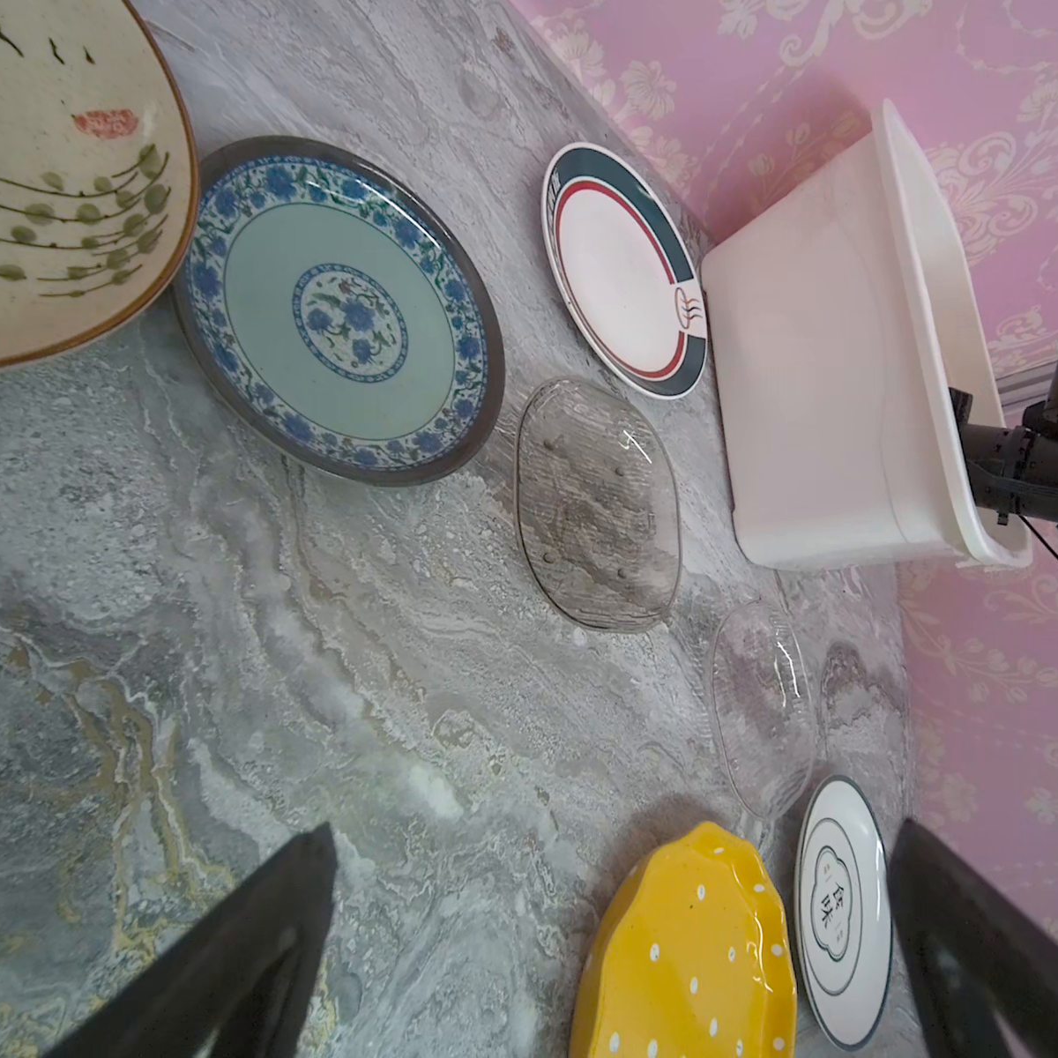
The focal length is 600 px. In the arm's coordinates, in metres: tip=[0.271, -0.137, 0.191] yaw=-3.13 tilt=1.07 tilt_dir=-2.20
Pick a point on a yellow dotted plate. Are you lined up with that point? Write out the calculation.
Yellow dotted plate: pixel (685, 989)
Spot straight below the gripper: (224, 791)
Gap right in the picture ≈ 0.252 m
Gap up in the picture ≈ -0.116 m
Picture right, in the arm's axes = (cos(yaw), sin(yaw)) = (cos(-3.13), sin(-3.13)) = (-1.000, -0.012)
Picture up, in the arm's axes = (-sin(yaw), cos(yaw)) = (0.012, -1.000)
Move = gap right × picture right + gap up × picture up = 0.252 × (-1.000, -0.012) + (-0.116) × (0.012, -1.000) = (-0.253, 0.113) m
Target = tip + move = (0.271, -0.137) + (-0.253, 0.113) = (0.018, -0.024) m
Distance to move = √((-0.253)² + 0.113²) = 0.277 m
Lined up (within 0.02 m)? 0.277 ≥ 0.02, so no
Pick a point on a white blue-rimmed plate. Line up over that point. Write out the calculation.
White blue-rimmed plate: pixel (332, 299)
Spot straight below the gripper: (224, 791)
Gap right in the picture ≈ 0.008 m
Gap up in the picture ≈ 0.196 m
Picture right, in the arm's axes = (cos(yaw), sin(yaw)) = (cos(-3.13), sin(-3.13)) = (-1.000, -0.012)
Picture up, in the arm's axes = (-sin(yaw), cos(yaw)) = (0.012, -1.000)
Move = gap right × picture right + gap up × picture up = 0.008 × (-1.000, -0.012) + 0.196 × (0.012, -1.000) = (-0.006, -0.196) m
Target = tip + move = (0.271, -0.137) + (-0.006, -0.196) = (0.265, -0.333) m
Distance to move = √((-0.006)² + (-0.196)²) = 0.196 m
Lined up before the move (within 0.02 m)? 0.196 ≥ 0.02, so no
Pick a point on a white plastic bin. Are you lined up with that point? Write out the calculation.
White plastic bin: pixel (844, 321)
Spot straight below the gripper: (224, 791)
Gap right in the picture ≈ 0.323 m
Gap up in the picture ≈ 0.289 m
Picture right, in the arm's axes = (cos(yaw), sin(yaw)) = (cos(-3.13), sin(-3.13)) = (-1.000, -0.012)
Picture up, in the arm's axes = (-sin(yaw), cos(yaw)) = (0.012, -1.000)
Move = gap right × picture right + gap up × picture up = 0.323 × (-1.000, -0.012) + 0.289 × (0.012, -1.000) = (-0.320, -0.293) m
Target = tip + move = (0.271, -0.137) + (-0.320, -0.293) = (-0.049, -0.430) m
Distance to move = √((-0.320)² + (-0.293)²) = 0.434 m
Lined up (within 0.02 m)? 0.434 ≥ 0.02, so no
